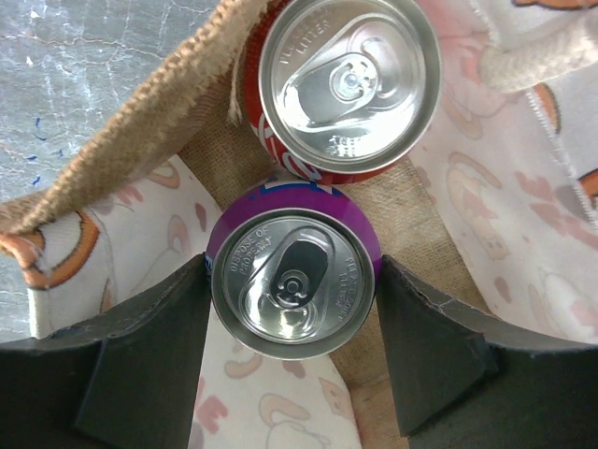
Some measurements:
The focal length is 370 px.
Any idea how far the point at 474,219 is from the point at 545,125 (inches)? About 3.8 in
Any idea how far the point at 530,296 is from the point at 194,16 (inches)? About 9.1 in
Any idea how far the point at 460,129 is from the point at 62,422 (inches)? About 6.2 in
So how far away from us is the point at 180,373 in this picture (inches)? About 4.1 in
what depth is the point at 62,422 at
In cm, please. About 5.7 cm
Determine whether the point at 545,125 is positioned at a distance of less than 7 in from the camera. Yes
